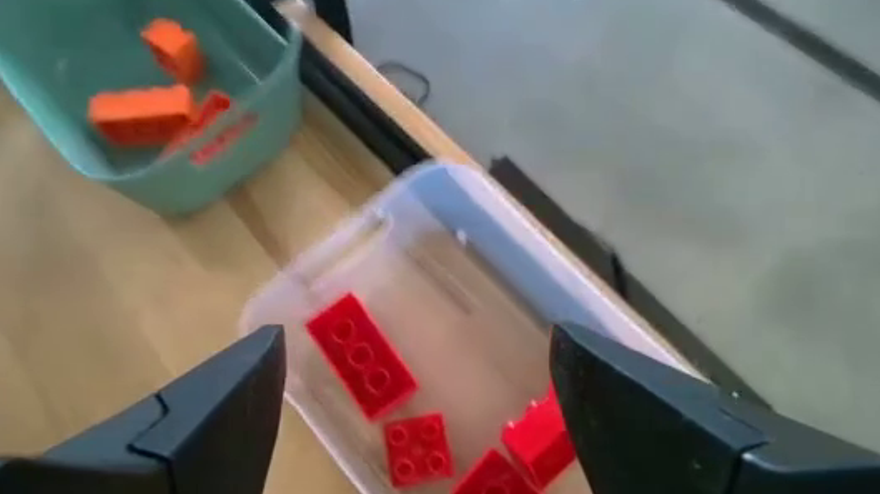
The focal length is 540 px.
Q1. Is the red block @ column 371, row 370 small enough across to fit a 6 centimeters opening?
A1. Yes.

Q2. Next: overall length of the red block @ column 371, row 370. In centimetres, please. Number only.
A2. 6.2

Q3. Can you tell how far the red block @ column 371, row 370 is from the camera? In centimetres, please. Number only.
A3. 28.1

